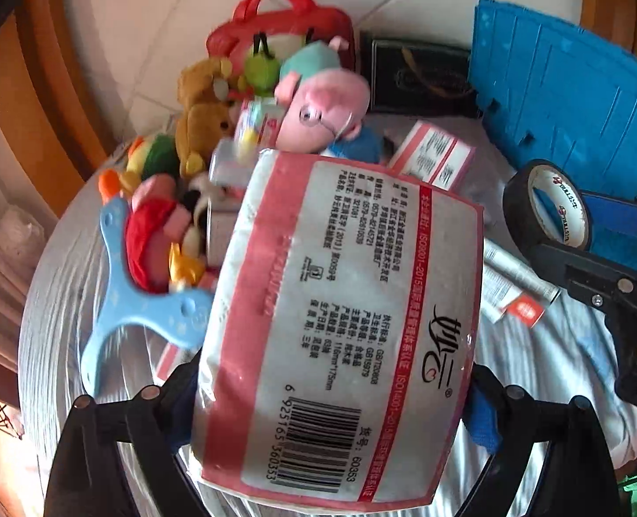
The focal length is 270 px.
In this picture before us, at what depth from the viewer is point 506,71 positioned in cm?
31.1

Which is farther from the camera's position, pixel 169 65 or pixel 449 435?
pixel 169 65

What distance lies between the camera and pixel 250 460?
6.1 cm

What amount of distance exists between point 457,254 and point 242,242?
0.220 feet

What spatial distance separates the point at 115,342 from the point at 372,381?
36.2cm

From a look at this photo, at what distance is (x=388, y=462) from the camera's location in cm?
6.1

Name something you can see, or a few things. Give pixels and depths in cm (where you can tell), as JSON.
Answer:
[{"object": "pink-and-white tissue pack", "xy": [340, 325], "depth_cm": 7.1}, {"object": "light blue plastic handle", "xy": [125, 281]}]

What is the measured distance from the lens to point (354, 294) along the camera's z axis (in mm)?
73

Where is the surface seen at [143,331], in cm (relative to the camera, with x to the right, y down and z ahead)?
(-22.1, 9.1, 28.0)

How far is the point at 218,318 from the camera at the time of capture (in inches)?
2.85

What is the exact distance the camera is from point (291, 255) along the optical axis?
76mm

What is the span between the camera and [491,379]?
0.237ft

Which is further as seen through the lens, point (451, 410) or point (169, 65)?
point (169, 65)

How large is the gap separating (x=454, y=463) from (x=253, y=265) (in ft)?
0.859

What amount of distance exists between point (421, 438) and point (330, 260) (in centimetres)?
6.1

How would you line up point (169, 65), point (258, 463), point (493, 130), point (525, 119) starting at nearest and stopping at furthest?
point (258, 463)
point (525, 119)
point (493, 130)
point (169, 65)

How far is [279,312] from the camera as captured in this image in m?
0.072

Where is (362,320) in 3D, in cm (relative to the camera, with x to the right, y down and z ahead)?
(1.2, 1.7, 7.2)
